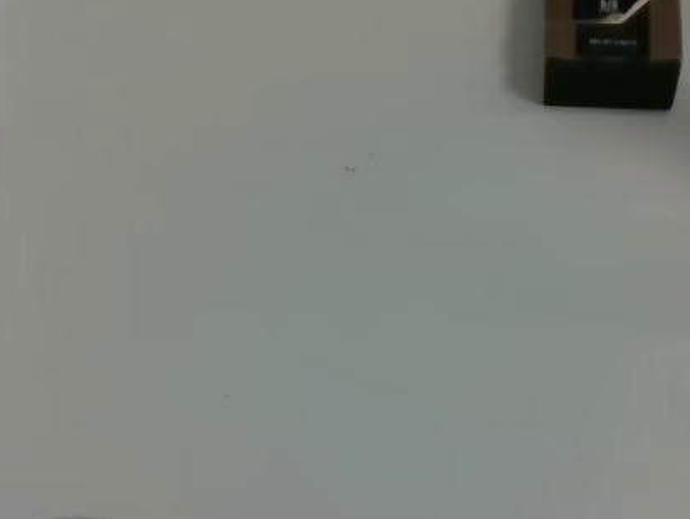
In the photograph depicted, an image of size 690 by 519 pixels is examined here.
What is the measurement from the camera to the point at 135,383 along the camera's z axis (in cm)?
43.6

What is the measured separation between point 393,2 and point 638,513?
1.153 feet

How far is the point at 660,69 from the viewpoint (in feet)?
1.663

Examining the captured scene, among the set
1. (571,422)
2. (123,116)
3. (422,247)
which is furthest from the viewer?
(123,116)

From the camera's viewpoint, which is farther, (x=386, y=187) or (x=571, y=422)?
(x=386, y=187)

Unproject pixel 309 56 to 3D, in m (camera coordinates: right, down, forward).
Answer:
(-0.019, -0.114, 0.582)

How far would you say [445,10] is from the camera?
598 millimetres

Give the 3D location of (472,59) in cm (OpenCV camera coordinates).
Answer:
(7.0, -11.0, 56.6)

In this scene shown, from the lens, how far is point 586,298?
1.452ft

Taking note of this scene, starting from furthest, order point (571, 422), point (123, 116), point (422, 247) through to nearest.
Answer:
point (123, 116)
point (422, 247)
point (571, 422)

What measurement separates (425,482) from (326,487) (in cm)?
3.8

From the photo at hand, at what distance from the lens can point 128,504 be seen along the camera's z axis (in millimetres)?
397

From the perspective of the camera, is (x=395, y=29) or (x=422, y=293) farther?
(x=395, y=29)

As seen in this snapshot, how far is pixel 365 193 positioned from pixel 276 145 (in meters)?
0.061

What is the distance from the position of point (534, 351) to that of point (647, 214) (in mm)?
99

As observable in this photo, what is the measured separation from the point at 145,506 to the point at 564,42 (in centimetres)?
30.3

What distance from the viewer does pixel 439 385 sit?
419 mm

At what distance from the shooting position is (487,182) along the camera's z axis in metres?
0.499

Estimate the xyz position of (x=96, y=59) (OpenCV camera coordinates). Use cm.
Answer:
(-13.9, -11.2, 59.6)

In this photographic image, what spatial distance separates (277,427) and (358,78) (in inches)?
8.98

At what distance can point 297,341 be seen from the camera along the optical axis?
1.452ft

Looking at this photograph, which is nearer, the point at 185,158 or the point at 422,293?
the point at 422,293

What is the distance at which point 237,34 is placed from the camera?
0.602 m
